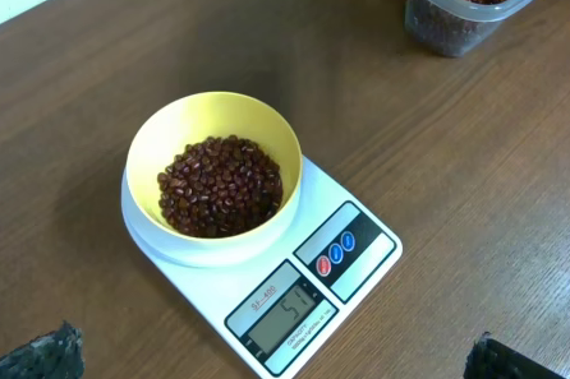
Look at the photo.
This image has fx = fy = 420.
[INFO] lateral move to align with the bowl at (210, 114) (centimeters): 5.4 to the left
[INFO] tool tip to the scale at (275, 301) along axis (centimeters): 17.7
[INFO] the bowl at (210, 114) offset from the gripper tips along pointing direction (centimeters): 25.0
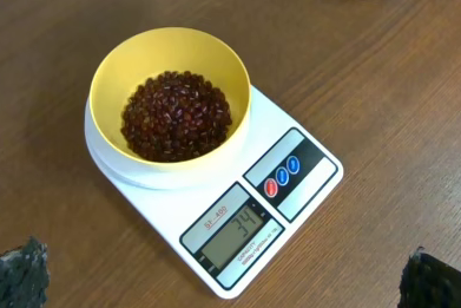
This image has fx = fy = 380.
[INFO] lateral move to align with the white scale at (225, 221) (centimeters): 0.3 to the left
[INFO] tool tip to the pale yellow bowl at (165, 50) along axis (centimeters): 25.0
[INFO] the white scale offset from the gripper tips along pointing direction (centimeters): 17.6
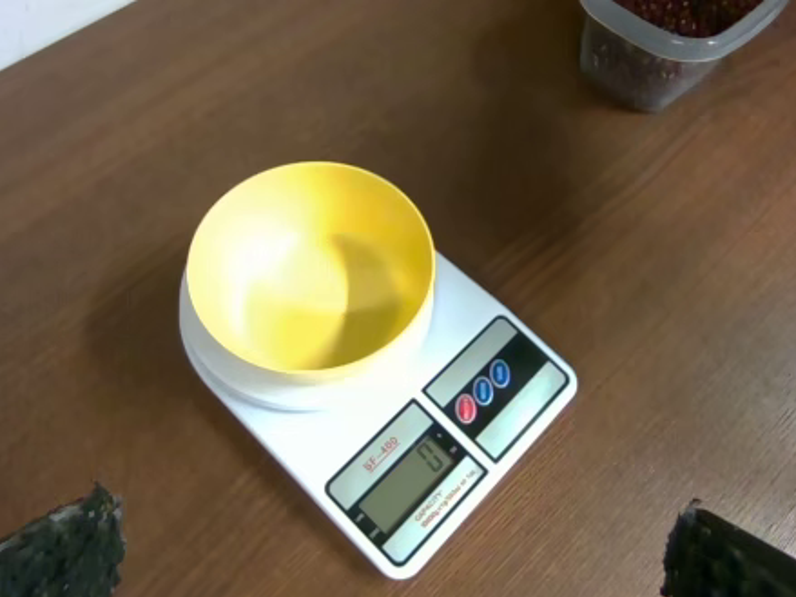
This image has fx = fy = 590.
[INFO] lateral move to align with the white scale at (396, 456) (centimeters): 0.3 to the left
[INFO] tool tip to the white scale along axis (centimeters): 17.7
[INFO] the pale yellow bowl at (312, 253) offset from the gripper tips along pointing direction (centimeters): 24.9
